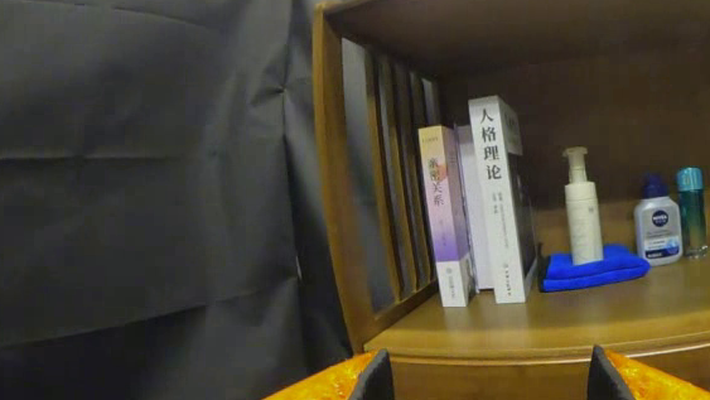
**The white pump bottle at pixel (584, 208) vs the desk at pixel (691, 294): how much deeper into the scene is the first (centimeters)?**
Roughly 17.1 centimeters.

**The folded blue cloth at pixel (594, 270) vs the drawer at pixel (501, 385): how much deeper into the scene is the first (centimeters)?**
Roughly 12.2 centimeters.

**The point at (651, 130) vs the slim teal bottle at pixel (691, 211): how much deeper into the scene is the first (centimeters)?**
Roughly 9.8 centimeters.

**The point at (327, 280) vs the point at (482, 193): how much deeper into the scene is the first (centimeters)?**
Roughly 49.5 centimeters.

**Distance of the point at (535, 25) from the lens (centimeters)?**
43.6 centimeters from the camera.

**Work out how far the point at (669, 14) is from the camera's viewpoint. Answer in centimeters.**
It's roughly 35.7 centimeters from the lens.

